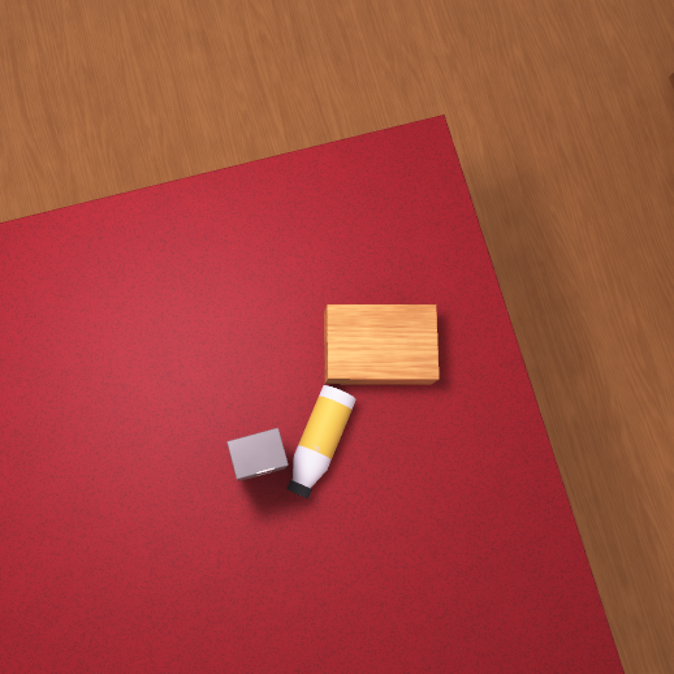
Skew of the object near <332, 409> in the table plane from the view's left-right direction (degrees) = 68 degrees
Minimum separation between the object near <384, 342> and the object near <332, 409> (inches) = 0.2 in
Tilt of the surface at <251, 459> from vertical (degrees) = 90 degrees
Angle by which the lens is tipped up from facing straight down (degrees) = 12 degrees
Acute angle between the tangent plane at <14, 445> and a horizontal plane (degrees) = 0 degrees
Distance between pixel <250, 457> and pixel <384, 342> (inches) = 9.5 in
